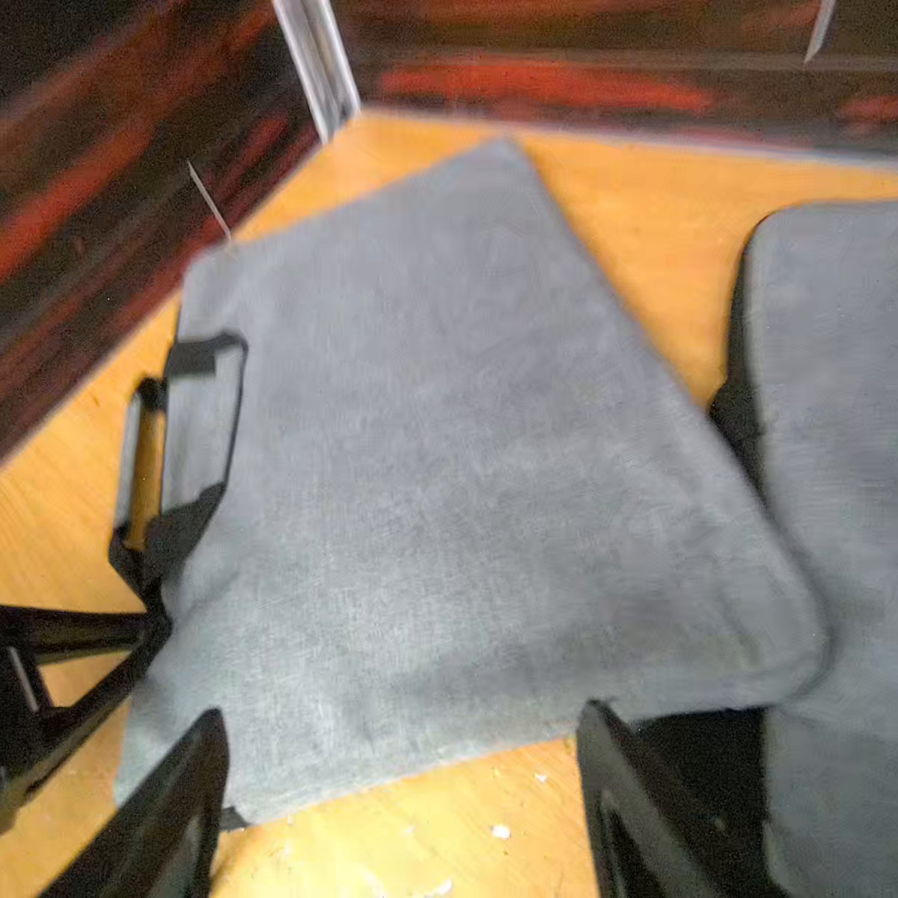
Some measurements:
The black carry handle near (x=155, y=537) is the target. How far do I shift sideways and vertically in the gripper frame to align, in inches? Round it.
Left by 5 inches, then down by 3 inches.
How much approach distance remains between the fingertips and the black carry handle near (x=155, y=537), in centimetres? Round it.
Approximately 17 centimetres.
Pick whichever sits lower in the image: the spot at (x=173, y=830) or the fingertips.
The spot at (x=173, y=830).
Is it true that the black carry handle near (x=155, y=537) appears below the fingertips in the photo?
No.
